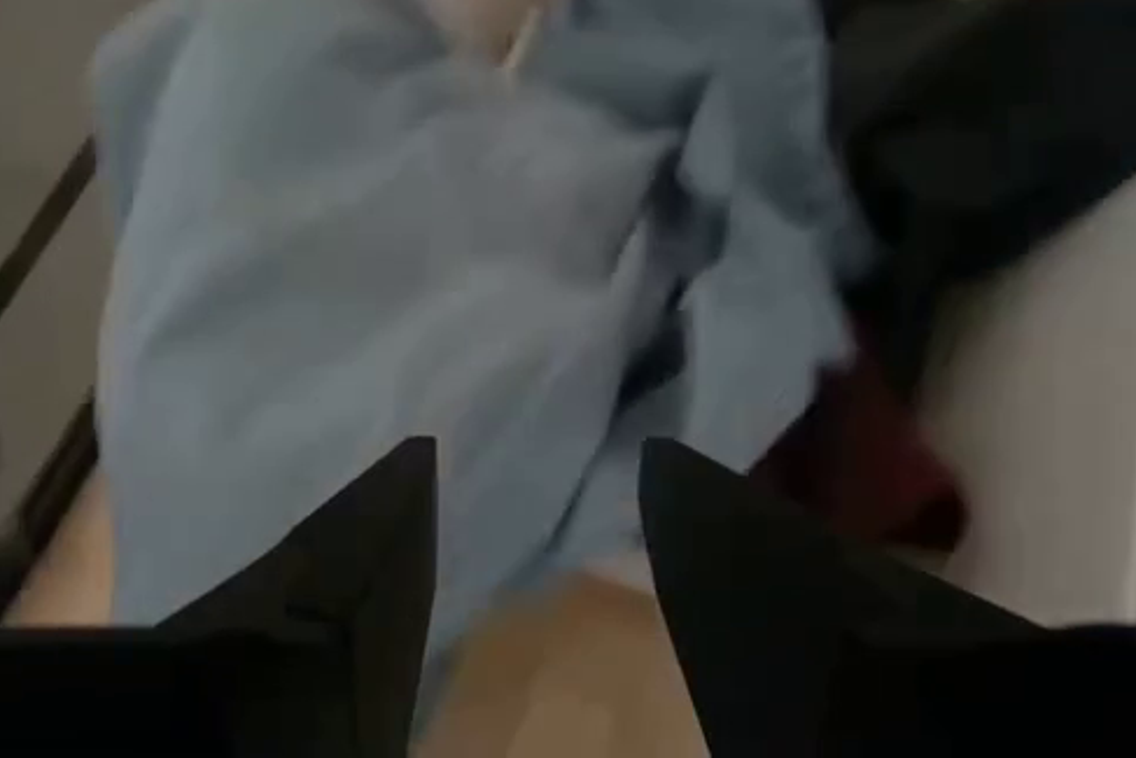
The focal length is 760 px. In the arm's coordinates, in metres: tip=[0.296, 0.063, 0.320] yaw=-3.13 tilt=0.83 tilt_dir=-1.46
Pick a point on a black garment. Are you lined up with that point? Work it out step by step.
Black garment: at (1015, 92)
Where the gripper would land, going straight down: (565, 663)
Offset right in the picture ≈ 0.168 m
Offset up in the picture ≈ 0.164 m
Picture right, in the arm's axes = (cos(yaw), sin(yaw)) = (cos(-3.13), sin(-3.13)) = (-1.000, -0.012)
Picture up, in the arm's axes = (-sin(yaw), cos(yaw)) = (0.012, -1.000)
Move = offset right · picture right + offset up · picture up = 0.168 · (-1.000, -0.012) + 0.164 · (0.012, -1.000) = (-0.166, -0.166) m
Goal = tip + move = (0.296, 0.063) + (-0.166, -0.166) = (0.130, -0.103) m
Distance to move = √((-0.166)² + (-0.166)²) = 0.235 m
Lined up (within 0.02 m)? 0.235 ≥ 0.02, so no
